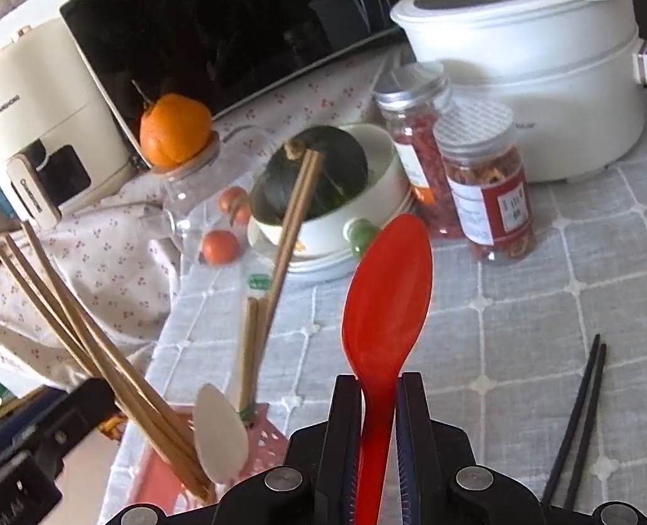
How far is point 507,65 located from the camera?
0.32 m

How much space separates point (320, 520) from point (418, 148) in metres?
0.31

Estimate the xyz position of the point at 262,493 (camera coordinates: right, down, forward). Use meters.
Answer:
(-0.012, 0.041, 0.075)

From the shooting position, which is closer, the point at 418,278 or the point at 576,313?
the point at 418,278

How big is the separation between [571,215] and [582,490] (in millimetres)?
238

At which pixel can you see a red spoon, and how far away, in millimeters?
(386,297), 122 millimeters

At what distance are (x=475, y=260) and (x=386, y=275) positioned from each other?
0.27 m

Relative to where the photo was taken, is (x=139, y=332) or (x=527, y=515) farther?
(x=139, y=332)

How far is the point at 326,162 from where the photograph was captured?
0.39 m

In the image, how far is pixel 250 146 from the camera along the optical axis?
53.6 centimetres

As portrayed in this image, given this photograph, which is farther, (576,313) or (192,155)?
(192,155)

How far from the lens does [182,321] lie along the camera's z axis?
48.1 centimetres

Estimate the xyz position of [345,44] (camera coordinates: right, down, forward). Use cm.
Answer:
(2.3, -29.2, 56.8)

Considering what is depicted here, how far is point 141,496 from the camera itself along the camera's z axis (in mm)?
213

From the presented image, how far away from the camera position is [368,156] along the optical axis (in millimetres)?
423

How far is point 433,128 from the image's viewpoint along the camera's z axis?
31.6 cm

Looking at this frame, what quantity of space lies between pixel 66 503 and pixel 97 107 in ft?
2.58

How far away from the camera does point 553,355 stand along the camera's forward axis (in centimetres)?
27.6
